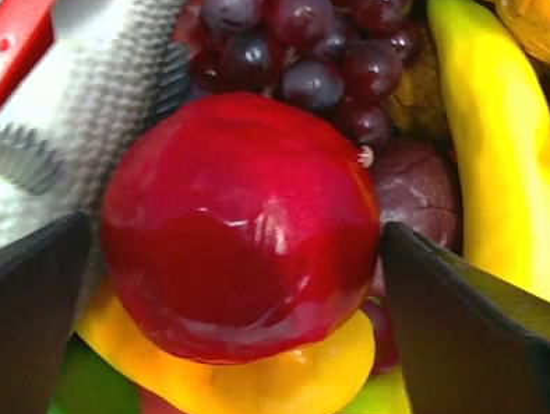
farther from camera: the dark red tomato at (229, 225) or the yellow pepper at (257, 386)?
The yellow pepper.

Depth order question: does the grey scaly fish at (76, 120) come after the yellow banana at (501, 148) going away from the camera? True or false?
False.

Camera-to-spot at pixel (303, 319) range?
~13 centimeters.

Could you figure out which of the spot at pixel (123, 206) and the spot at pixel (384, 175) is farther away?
The spot at pixel (384, 175).

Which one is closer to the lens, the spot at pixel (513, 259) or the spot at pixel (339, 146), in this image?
The spot at pixel (339, 146).

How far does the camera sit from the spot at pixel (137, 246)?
~13 centimeters.

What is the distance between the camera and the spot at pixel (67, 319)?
~13 centimeters.

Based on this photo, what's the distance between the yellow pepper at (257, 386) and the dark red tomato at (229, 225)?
~9 centimeters.

